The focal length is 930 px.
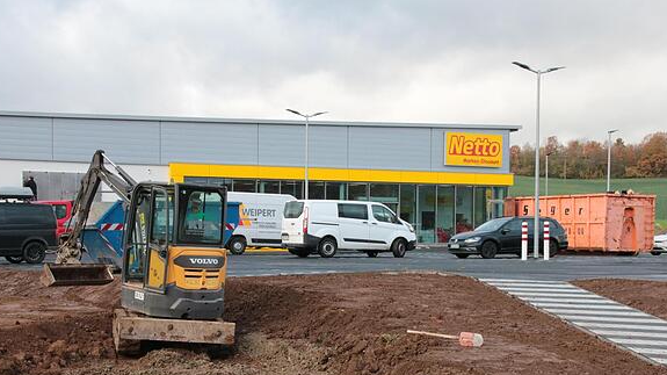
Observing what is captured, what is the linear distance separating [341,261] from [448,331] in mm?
15098

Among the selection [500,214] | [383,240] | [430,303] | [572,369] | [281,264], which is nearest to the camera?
[572,369]

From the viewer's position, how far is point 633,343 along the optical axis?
1322 centimetres

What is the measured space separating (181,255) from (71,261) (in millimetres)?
3995

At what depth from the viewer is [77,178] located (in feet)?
157

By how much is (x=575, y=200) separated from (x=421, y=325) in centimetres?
2593

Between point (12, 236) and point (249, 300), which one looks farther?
point (12, 236)

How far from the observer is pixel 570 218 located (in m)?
38.9

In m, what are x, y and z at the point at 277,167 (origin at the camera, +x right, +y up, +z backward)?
(-3.07, 1.08, -51.41)

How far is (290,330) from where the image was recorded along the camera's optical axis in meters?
15.4

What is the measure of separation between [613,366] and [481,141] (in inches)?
1660

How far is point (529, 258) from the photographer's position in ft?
105

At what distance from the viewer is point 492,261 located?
28.9 m

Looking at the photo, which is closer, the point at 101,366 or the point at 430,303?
the point at 101,366

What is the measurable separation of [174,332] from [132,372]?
939mm

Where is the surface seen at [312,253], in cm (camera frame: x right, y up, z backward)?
(-74, -235, -3295)

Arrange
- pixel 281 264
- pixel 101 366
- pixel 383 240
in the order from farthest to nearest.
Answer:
pixel 383 240 > pixel 281 264 > pixel 101 366

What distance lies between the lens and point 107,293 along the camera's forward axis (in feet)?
65.5

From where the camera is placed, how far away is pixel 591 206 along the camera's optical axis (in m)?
37.4

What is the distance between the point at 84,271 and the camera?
16.0 m

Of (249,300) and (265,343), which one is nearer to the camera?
(265,343)

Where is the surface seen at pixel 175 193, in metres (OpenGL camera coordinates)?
(-2.16, -0.08, -12.83)

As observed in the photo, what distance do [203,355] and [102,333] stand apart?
275 cm
